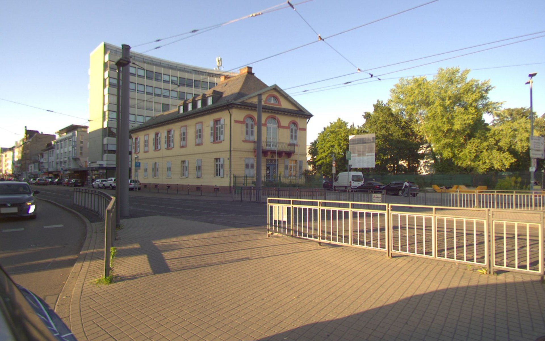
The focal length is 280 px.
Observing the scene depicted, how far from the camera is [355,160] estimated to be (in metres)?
53.2

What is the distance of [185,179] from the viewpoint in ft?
114

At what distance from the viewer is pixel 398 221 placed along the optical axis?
958 cm

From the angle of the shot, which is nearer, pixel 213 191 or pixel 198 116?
pixel 213 191

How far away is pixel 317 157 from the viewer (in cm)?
7752

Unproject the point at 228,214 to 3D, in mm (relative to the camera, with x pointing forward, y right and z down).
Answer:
(11960, -1663, 1846)

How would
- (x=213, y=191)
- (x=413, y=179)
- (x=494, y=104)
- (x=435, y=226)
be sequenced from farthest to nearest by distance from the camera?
(x=494, y=104) → (x=413, y=179) → (x=213, y=191) → (x=435, y=226)

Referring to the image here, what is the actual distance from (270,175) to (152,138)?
20267 mm

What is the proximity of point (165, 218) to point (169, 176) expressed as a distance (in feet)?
93.7

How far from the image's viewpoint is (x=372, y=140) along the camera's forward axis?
51276mm

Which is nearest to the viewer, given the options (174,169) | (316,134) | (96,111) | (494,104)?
(174,169)

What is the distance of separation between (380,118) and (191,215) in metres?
67.5

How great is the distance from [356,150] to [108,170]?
155ft

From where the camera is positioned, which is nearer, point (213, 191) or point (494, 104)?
point (213, 191)

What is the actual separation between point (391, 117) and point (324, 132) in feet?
70.0

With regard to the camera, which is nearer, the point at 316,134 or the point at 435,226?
the point at 435,226

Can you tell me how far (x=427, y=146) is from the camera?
199ft

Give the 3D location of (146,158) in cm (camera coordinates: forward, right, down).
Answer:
(4206, -1809, -156)

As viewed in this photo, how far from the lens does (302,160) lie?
33259 millimetres

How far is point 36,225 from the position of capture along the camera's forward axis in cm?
1013

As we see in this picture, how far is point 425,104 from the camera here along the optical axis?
167ft

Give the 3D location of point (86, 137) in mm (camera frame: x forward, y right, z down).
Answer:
(70282, -45060, -7760)

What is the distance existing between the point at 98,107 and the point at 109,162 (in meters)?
11.6
